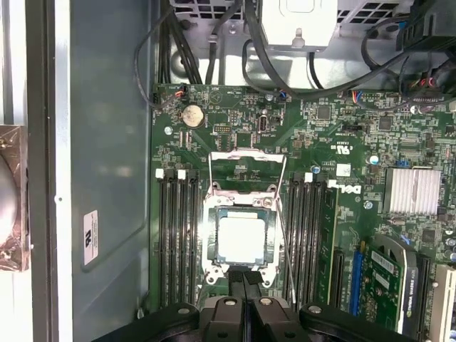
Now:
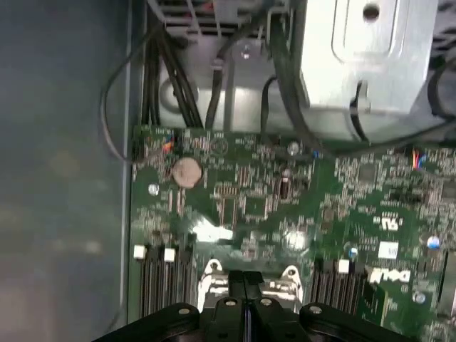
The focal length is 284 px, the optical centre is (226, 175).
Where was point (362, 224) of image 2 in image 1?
[323, 150]
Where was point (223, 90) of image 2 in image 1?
[217, 59]
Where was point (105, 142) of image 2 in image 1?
[136, 88]
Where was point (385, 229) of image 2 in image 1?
[340, 154]
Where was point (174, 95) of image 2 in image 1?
[181, 63]
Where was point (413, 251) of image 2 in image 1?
[362, 170]
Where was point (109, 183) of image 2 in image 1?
[138, 119]
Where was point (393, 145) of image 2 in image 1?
[341, 89]
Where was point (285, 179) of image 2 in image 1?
[263, 116]
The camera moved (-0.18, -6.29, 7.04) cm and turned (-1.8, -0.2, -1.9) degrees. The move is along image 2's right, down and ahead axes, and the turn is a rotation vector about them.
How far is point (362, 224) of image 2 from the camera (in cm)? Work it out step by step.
In image 1: (323, 150)
Lens distortion: small
Corrected for the turn = (323, 150) rotated by (1.8, 0.2, 1.9) degrees = (325, 144)
Shift in y = 144 − 224 = -80 px
Pixels from centre = 144 − 175 = -31 px
Depth = (focal length × move down − pixels from centre × move ahead) ÷ shift = (284 × (-6.29) − (-31) × 7.04) ÷ (-80) = (-1786.36 − (-218.24)) ÷ (-80) = -1568.12 ÷ (-80) = 19.6 cm
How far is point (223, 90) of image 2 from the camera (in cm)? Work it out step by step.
In image 1: (217, 59)
Lens distortion: small
Corrected for the turn = (217, 59) rotated by (1.8, 0.2, 1.9) degrees = (222, 48)
Shift in y = 48 − 90 = -42 px
Pixels from centre = 48 − 175 = -127 px
Depth = (focal length × move down − pixels from centre × move ahead) ÷ shift = (284 × (-6.29) − (-127) × 7.04) ÷ (-42) = (-1786.36 − (-894.08)) ÷ (-42) = -892.28 ÷ (-42) = 21.2 cm
